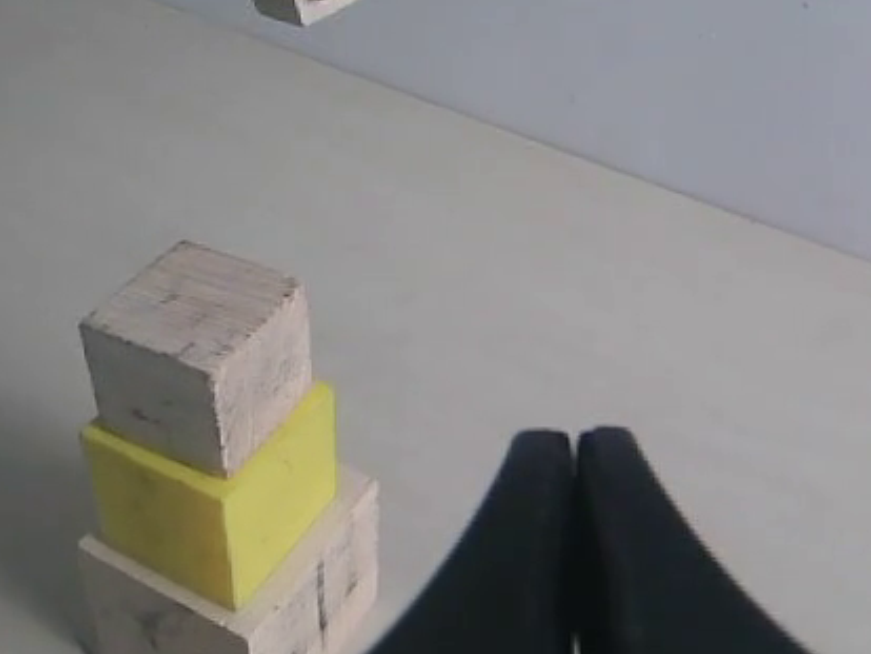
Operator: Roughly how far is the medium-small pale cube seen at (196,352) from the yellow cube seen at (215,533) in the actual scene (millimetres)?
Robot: ~69 millimetres.
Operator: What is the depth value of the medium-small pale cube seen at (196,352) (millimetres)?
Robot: ~316 millimetres.
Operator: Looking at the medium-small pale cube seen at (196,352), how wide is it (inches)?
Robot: ~2.9 inches.
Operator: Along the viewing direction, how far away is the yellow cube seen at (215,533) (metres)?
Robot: ~0.344 metres.
